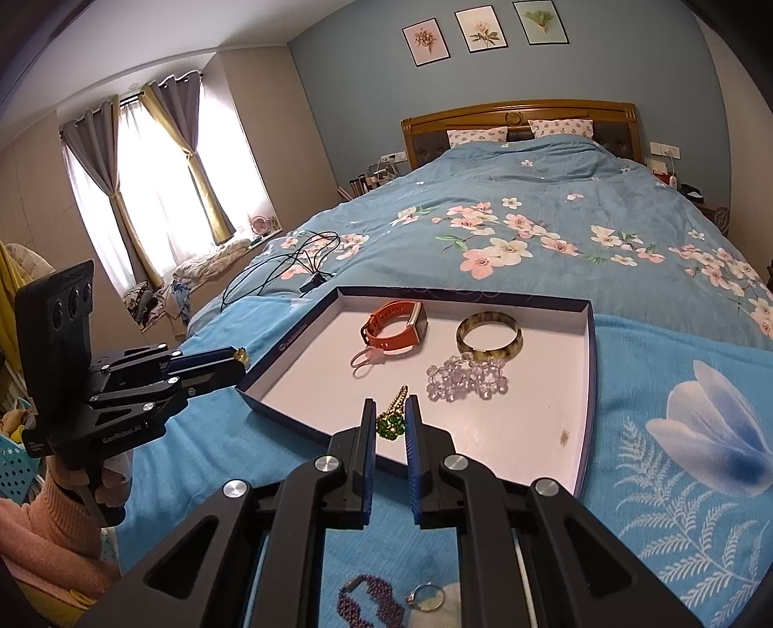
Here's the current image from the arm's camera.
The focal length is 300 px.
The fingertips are 8 cm off the bed.
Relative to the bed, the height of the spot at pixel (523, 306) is 2 cm.
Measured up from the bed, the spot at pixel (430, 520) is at 11 cm.
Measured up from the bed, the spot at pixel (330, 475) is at 12 cm.
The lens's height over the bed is 19 cm.
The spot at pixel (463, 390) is 0 cm above the bed.
